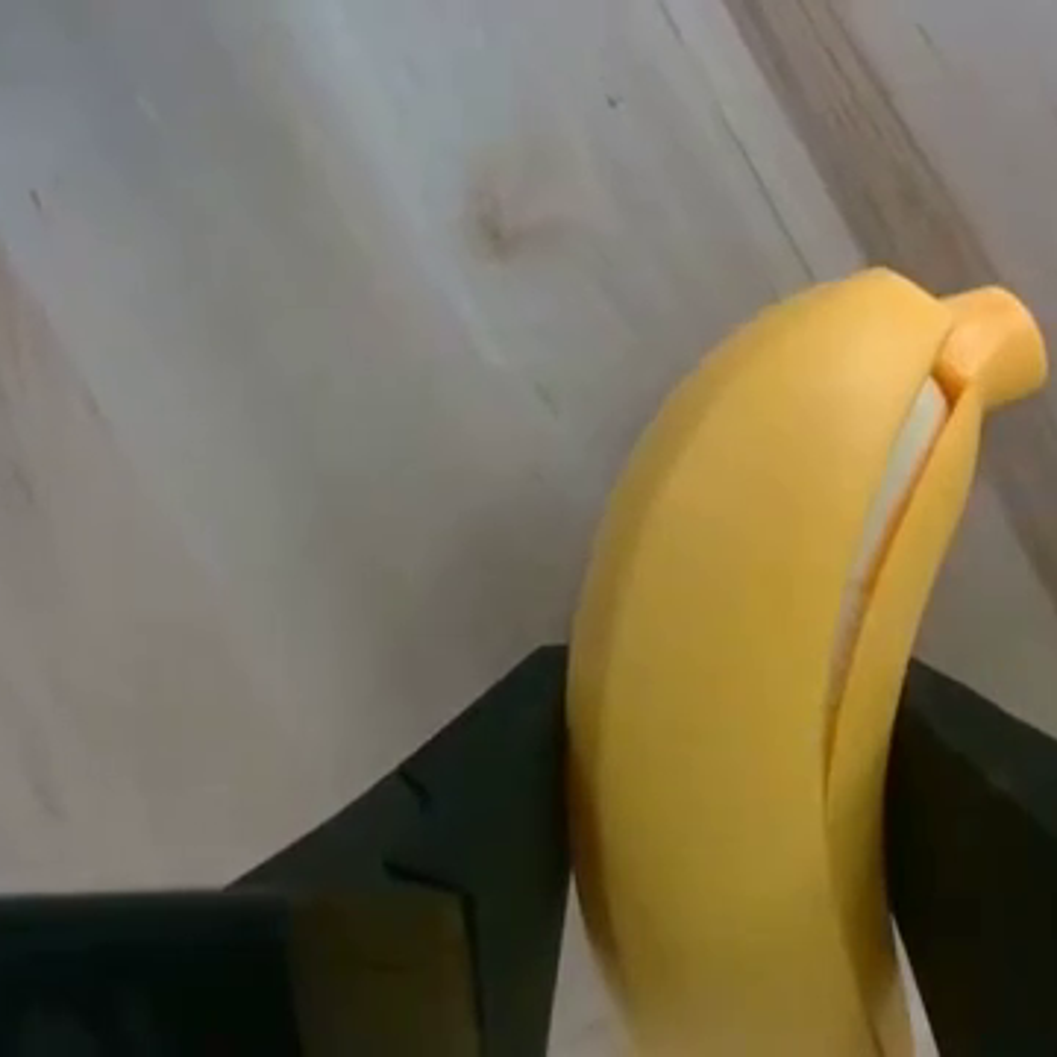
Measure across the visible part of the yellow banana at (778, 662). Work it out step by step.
Real size ≈ 2.9 cm
Edges: (575, 621), (900, 687)
Size in the image = √((900 - 575)² + (687 - 621)²) = 332 px
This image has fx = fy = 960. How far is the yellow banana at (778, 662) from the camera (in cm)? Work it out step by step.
Distance from the camera = focal length · real size / size in the image = 960 · 2.9 / 332 = 8.4 cm
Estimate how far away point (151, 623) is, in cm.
11.8
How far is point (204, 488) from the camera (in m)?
0.12
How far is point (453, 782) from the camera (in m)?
0.07
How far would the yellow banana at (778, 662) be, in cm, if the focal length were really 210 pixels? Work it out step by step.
Distance from the camera = focal length · real size / size in the image = 210 · 2.9 / 332 = 1.8 cm
